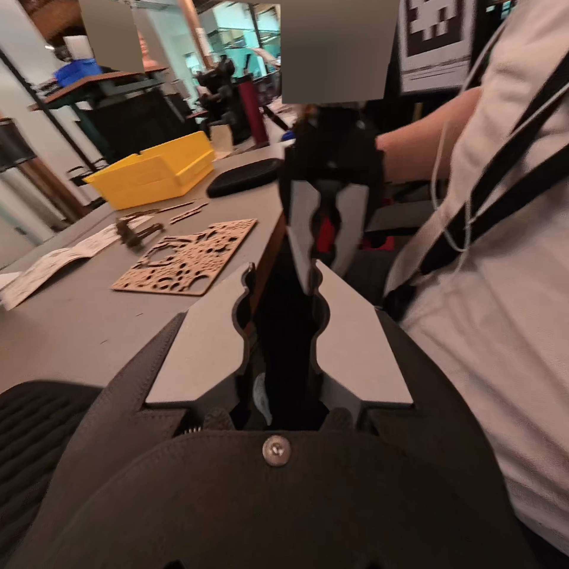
> If you measured straight from the black-and-white square-pattern marker board at x=434, y=40 to the printed instruction sheet at x=61, y=258 with a ruler, what would you get, in inches?
34.7
> How far off is the spot at pixel x=556, y=317 from the table at x=77, y=338, in inches?
16.9
> As seen in the photo, which lies farther from the camera: the table at x=77, y=338 or the black-and-white square-pattern marker board at x=434, y=40?
black-and-white square-pattern marker board
> When you look at this picture and think about how far things are from the camera, which would you say is nearer, the printed instruction sheet at x=61, y=258 or the spot at pixel x=113, y=89?
printed instruction sheet at x=61, y=258
